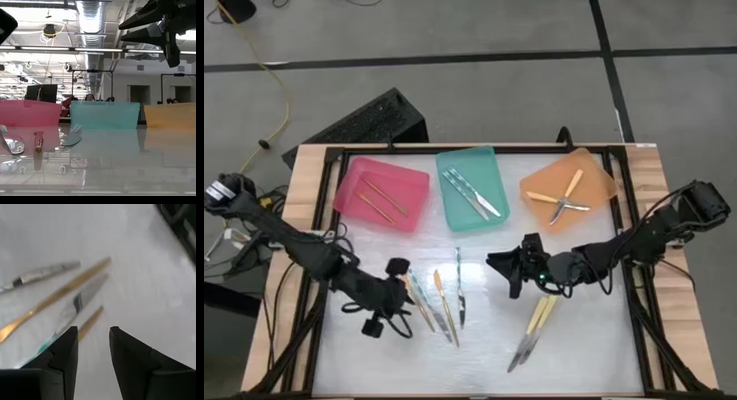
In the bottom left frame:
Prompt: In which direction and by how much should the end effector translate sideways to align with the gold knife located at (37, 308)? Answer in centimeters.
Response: left by 6.2 cm

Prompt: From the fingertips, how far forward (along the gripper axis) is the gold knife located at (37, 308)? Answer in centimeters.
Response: approximately 11.6 cm

